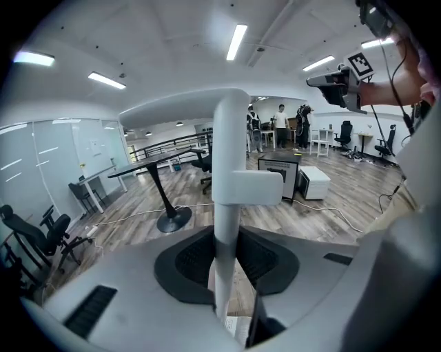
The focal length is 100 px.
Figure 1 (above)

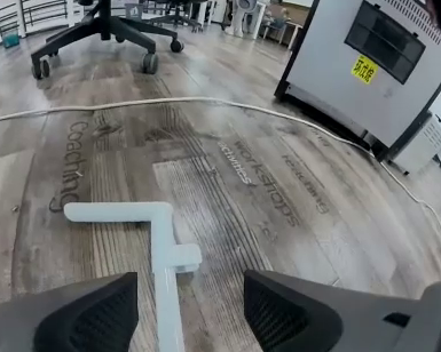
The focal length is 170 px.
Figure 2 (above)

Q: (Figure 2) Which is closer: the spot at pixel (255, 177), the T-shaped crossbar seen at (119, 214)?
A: the T-shaped crossbar seen at (119, 214)
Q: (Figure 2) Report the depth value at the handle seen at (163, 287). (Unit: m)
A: 0.12m
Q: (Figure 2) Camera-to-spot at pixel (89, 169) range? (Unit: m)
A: 0.20m
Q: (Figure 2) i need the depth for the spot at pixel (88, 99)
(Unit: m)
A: 0.31m
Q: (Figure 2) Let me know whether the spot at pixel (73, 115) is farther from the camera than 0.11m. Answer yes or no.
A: yes
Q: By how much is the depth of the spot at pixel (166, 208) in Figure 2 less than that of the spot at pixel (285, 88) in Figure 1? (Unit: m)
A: 2.92m
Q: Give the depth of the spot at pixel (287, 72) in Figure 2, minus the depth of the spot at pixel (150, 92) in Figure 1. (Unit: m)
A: -2.10m
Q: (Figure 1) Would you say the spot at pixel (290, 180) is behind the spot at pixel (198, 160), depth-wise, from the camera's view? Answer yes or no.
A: no
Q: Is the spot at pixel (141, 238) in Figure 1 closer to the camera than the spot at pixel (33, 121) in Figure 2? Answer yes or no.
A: no
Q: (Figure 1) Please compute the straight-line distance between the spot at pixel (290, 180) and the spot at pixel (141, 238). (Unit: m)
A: 1.62m
